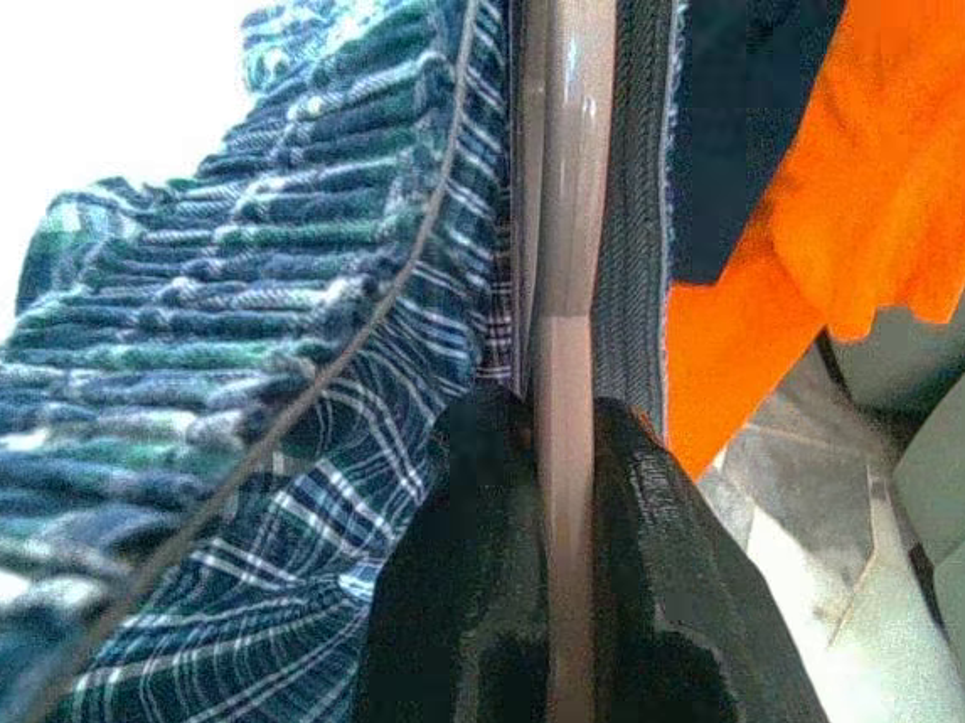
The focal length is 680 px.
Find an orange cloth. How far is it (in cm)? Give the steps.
Position in the image: (878, 209)
Endpoints: (771, 186), (957, 301)
Apparent size = √((957 − 771)² + (301 − 186)²) = 219 px
Real size ≈ 16.4 cm
Distance = focal length × real size ÷ apparent size = 680 × 16.4 ÷ 219 = 50.9 cm
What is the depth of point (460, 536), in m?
0.064
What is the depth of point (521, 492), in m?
0.070
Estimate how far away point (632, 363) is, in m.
0.121
